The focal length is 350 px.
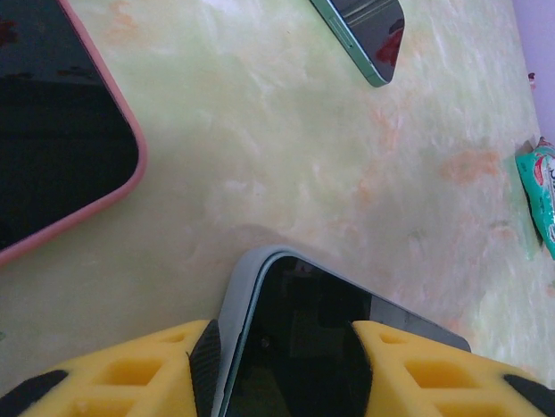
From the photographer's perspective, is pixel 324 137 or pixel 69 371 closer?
pixel 69 371

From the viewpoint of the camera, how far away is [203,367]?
0.254 ft

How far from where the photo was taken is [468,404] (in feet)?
0.18

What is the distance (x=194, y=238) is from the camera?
10.6 cm

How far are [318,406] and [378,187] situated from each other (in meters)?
0.11

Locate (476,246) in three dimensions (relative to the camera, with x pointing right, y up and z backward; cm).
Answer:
(15.8, -3.0, -27.6)

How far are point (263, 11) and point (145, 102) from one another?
0.237ft

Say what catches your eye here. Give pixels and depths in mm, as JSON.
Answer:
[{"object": "pink-cased phone", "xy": [45, 144], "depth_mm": 74}]

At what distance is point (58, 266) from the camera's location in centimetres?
8.1

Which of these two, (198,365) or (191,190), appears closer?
(198,365)

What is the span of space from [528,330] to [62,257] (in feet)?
1.35

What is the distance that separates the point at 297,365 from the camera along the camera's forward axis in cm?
10.7

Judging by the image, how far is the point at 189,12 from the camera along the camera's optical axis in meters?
0.12

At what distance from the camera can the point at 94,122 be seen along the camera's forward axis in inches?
3.18

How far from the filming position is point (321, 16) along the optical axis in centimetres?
17.1

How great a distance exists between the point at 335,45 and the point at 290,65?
0.04 m

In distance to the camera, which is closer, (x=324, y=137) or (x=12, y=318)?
(x=12, y=318)

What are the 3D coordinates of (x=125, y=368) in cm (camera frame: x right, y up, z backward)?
(-3.1, -3.2, -7.0)
